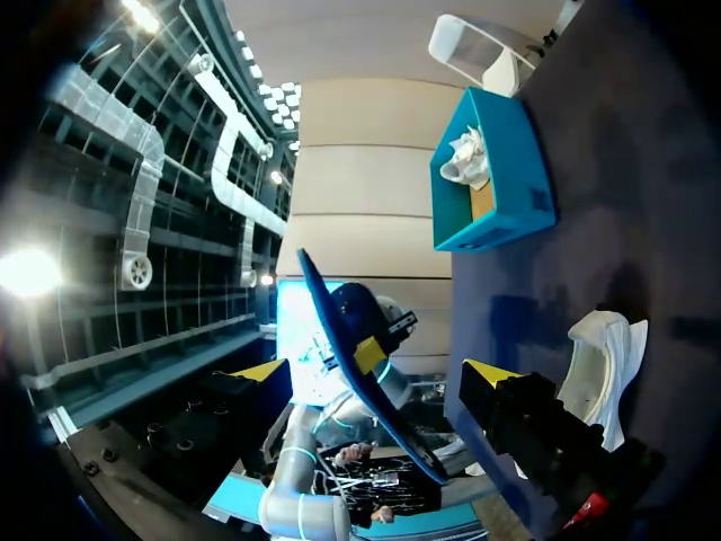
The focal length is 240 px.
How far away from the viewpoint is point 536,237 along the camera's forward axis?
1.295ft

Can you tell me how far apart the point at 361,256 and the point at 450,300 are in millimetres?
868

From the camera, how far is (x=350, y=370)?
18.5 cm

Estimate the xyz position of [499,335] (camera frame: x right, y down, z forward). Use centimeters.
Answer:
(31.4, 14.9, 53.7)

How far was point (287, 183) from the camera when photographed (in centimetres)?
551.4

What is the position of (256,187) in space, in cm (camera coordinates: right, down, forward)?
(-303.0, -224.9, 511.9)

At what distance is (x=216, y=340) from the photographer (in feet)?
14.17

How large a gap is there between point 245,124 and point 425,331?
527.2 cm

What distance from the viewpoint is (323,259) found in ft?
6.57

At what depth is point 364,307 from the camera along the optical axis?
31.3 centimetres

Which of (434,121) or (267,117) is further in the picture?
(267,117)

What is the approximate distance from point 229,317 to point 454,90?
20.329 ft

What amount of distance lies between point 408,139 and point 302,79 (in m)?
1.25

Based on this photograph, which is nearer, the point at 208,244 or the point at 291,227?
the point at 291,227

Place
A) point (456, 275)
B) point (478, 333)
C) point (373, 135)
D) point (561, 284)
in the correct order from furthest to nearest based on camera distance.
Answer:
point (373, 135) → point (456, 275) → point (478, 333) → point (561, 284)

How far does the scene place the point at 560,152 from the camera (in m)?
0.28

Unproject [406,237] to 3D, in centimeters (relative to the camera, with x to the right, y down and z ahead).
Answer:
(26.8, -36.4, 214.1)

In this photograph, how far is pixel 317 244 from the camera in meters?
2.06

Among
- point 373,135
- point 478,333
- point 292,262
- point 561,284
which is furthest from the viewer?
point 373,135

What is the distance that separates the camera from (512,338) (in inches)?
18.83

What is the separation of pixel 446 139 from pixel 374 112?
195.9 centimetres

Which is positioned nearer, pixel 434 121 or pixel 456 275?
pixel 456 275

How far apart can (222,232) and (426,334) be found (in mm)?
4777
